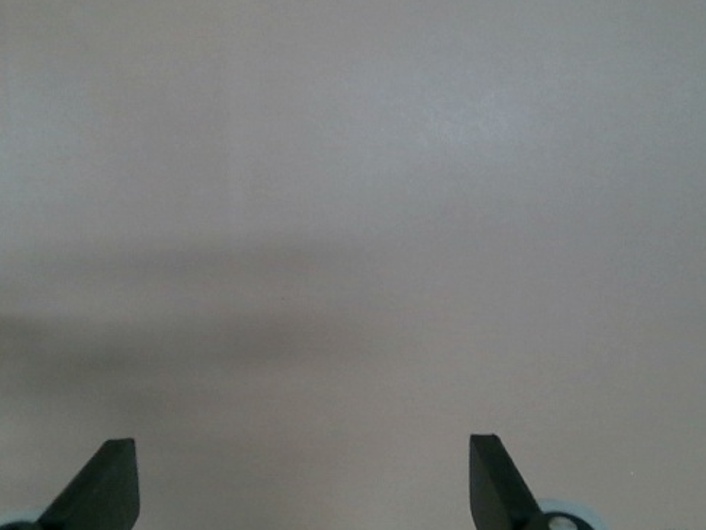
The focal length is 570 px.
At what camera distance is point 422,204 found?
58.4cm

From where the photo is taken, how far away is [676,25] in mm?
552

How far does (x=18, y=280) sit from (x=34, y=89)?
20.5cm

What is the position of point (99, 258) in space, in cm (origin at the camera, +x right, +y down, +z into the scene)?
(-27.1, -0.7, 59.7)

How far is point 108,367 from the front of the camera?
61.6 centimetres

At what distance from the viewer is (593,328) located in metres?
0.603

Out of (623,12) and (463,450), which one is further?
(463,450)

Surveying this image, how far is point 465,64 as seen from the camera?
56.1 centimetres

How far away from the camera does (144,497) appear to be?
2.097ft

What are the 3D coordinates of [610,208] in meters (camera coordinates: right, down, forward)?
(0.266, -0.058, 0.582)

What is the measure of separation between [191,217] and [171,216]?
22 millimetres

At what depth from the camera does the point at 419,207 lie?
0.584 m

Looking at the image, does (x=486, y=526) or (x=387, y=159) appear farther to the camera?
(x=387, y=159)

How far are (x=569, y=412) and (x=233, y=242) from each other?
0.405 metres

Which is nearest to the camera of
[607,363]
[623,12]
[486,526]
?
[486,526]

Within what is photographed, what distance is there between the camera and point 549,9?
0.551m

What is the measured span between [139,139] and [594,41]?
0.474 m

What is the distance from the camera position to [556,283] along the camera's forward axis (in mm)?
596

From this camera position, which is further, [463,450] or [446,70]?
[463,450]

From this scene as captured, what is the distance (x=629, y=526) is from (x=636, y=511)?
0.061 feet

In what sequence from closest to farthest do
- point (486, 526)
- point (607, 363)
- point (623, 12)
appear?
point (486, 526) < point (623, 12) < point (607, 363)

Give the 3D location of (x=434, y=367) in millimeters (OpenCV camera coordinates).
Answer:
(87, 110, 612)

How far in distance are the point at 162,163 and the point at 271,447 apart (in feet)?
1.081
